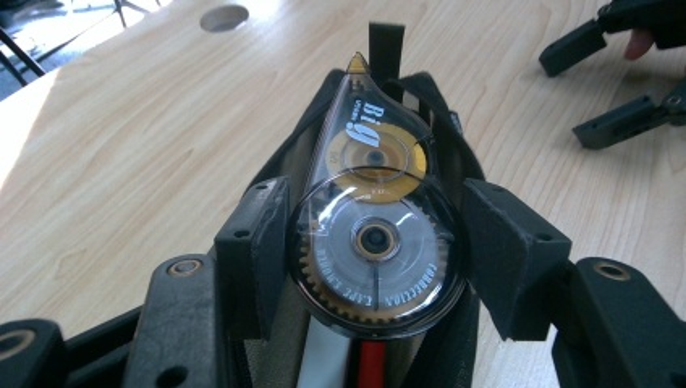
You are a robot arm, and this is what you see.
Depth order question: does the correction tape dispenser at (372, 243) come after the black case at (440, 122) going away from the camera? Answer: no
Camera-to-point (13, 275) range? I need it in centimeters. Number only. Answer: 21.0
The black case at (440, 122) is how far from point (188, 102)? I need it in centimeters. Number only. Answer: 21.9
